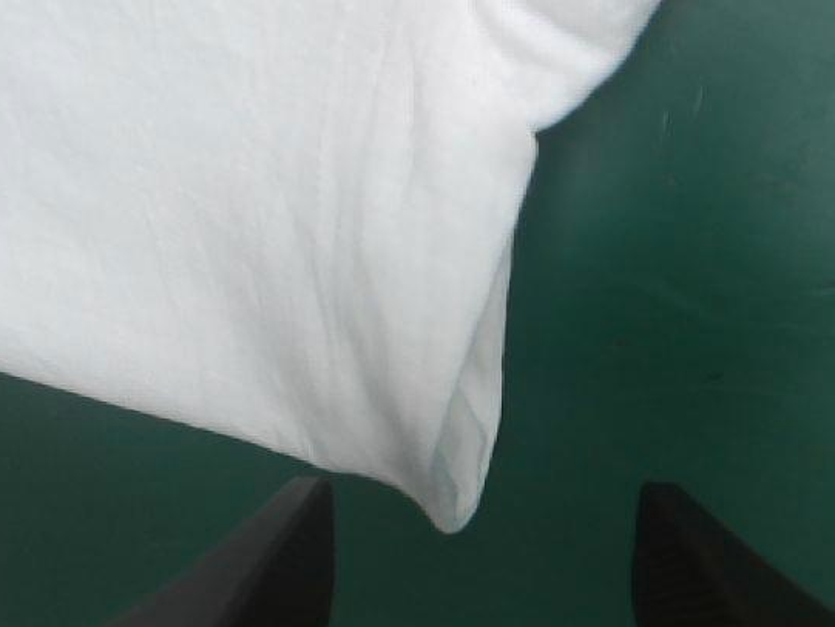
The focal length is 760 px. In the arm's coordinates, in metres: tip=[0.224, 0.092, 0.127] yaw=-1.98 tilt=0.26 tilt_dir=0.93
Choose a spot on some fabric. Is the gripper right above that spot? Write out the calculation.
Fabric: pixel (252, 201)
Where the gripper would land: (538, 416)
Gap right in the picture ~ -0.062 m
Gap up in the picture ~ 0.045 m
Picture right, in the arm's axes = (cos(yaw), sin(yaw)) = (cos(-1.98), sin(-1.98)) = (-0.398, -0.917)
Picture up, in the arm's axes = (-sin(yaw), cos(yaw)) = (0.917, -0.398)
Move = gap right * picture right + gap up * picture up = -0.062 * (-0.398, -0.917) + 0.045 * (0.917, -0.398) = (0.066, 0.039) m
New position = tip + move = (0.224, 0.092) + (0.066, 0.039) = (0.290, 0.131) m
Distance to move = sqrt(0.066**2 + 0.039**2) = 0.077 m
Lined up (within 0.02 m)? 0.077 >= 0.02, so no
